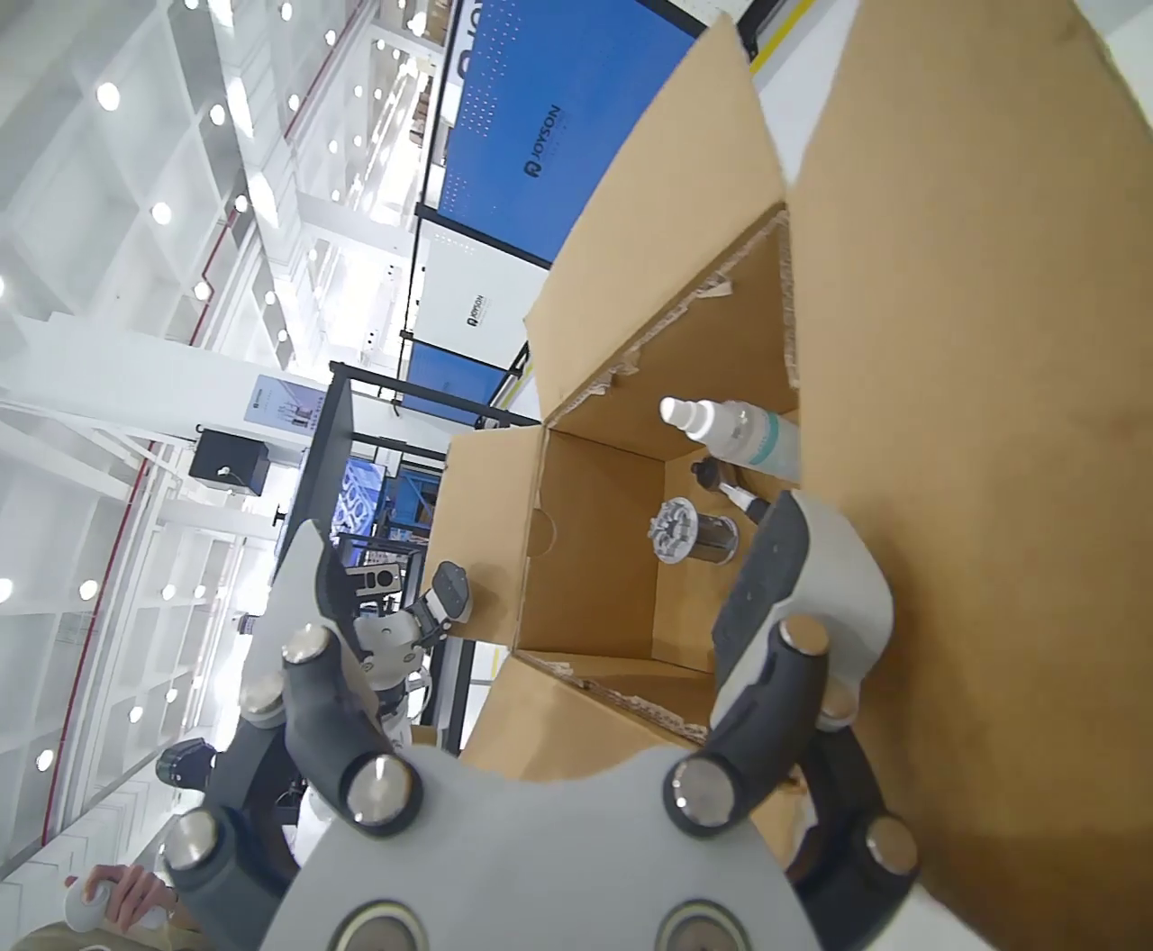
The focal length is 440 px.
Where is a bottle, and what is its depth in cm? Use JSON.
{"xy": [742, 434], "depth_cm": 26.3}
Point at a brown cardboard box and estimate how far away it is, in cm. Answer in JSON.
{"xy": [966, 236], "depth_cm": 10.7}
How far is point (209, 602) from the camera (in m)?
4.634
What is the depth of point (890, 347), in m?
0.125
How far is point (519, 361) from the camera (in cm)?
328.5
